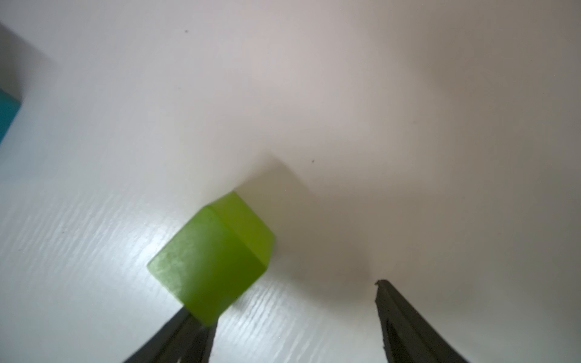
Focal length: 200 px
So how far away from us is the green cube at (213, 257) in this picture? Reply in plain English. Measured from the camera, the green cube at (213, 257) is 70 millimeters away.
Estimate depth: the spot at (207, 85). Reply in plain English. Along the camera's viewing axis, the spot at (207, 85) is 94 millimeters out.
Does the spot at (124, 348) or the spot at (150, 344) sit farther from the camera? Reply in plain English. Comparing the spot at (150, 344) and the spot at (124, 348), the more distant object is the spot at (124, 348).
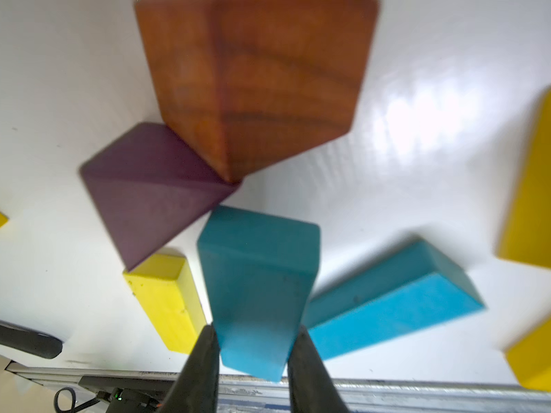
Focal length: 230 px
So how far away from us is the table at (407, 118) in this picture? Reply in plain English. Measured from the camera, the table at (407, 118) is 66 millimeters away.
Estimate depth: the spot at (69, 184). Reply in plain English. Along the camera's viewing axis, the spot at (69, 184) is 93 millimeters out.
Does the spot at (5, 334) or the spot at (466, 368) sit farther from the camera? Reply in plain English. Comparing the spot at (466, 368) and the spot at (5, 334), the more distant object is the spot at (5, 334).
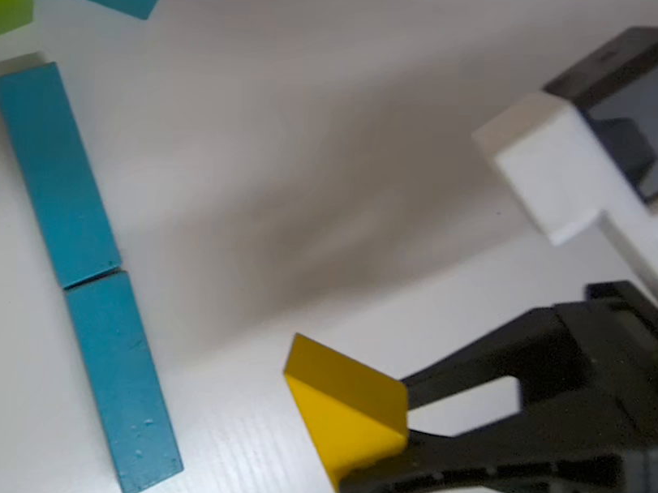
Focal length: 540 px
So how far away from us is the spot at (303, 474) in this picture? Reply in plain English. Measured from the camera, the spot at (303, 474) is 286 millimeters away.
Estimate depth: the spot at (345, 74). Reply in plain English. Along the camera's viewing axis, the spot at (345, 74) is 307 millimeters out.
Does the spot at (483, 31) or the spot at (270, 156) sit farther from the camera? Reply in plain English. Comparing the spot at (270, 156) and the spot at (483, 31), the more distant object is the spot at (483, 31).
